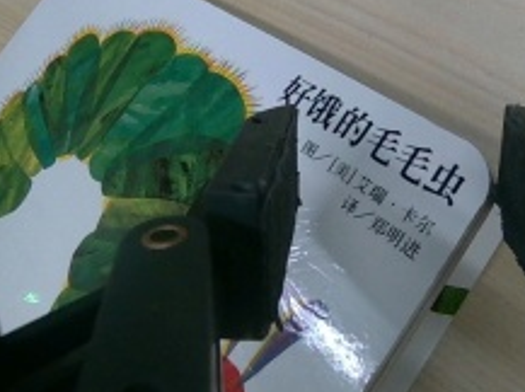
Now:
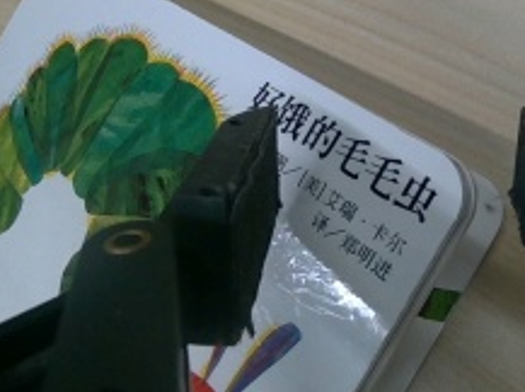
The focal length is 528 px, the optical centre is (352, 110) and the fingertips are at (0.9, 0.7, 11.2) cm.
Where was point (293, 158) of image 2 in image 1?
[323, 146]
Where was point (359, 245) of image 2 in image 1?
[388, 226]
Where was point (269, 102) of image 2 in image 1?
[300, 94]
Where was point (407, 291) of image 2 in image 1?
[436, 268]
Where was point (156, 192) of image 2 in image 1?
[179, 175]
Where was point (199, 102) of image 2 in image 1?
[228, 92]
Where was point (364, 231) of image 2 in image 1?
[393, 213]
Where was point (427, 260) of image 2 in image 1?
[454, 239]
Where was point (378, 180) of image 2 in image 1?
[408, 167]
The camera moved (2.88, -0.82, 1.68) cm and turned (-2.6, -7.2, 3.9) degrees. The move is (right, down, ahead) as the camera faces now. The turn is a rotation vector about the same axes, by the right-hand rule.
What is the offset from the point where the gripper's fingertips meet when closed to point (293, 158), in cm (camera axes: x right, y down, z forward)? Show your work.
Match in image 1: (323, 146)
Lens distortion: small
With the camera's turn undone = (323, 146) rotated by (2.6, 7.2, -3.9) degrees = (391, 122)
Disparity in x = 391 - 293 = 98 px
Pixels from centre = 391 - 352 = 39 px
Depth = (focal length * move right - pixels from centre * move ahead) / disparity = (528 * 2.88 - 39 * 1.68) / 98 = (1520.64 - 65.52) / 98 = 1455.12 / 98 = 14.8 cm
Right of the camera = (x - centre x) * depth / focal length = (293 - 352) * 14.8 / 528 = -1.7 cm
Down from the camera = (y - centre y) * depth / focal length = (158 - 110) * 14.8 / 528 = 1.3 cm
From the fingertips = (right, down, depth) - fingertips = (-1.7, 1.3, 14.8) - (0.9, 0.7, 11.2) = (-2.6, 0.6, 3.6) cm
Between the fingers? no
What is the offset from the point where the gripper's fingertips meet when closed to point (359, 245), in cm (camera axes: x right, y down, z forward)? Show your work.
Match in image 1: (388, 226)
Lens distortion: small
With the camera's turn undone = (388, 226) rotated by (2.6, 7.2, -3.9) degrees = (462, 198)
Disparity in x = 462 - 359 = 103 px
Pixels from centre = 462 - 352 = 110 px
Depth = (focal length * move right - pixels from centre * move ahead) / disparity = (528 * 2.88 - 110 * 1.68) / 103 = (1520.64 - 184.8) / 103 = 1335.84 / 103 = 13.0 cm
Right of the camera = (x - centre x) * depth / focal length = (359 - 352) * 13.0 / 528 = 0.2 cm
Down from the camera = (y - centre y) * depth / focal length = (245 - 110) * 13.0 / 528 = 3.3 cm
From the fingertips = (right, down, depth) - fingertips = (0.2, 3.3, 13.0) - (0.9, 0.7, 11.2) = (-0.7, 2.6, 1.8) cm
Between the fingers? no
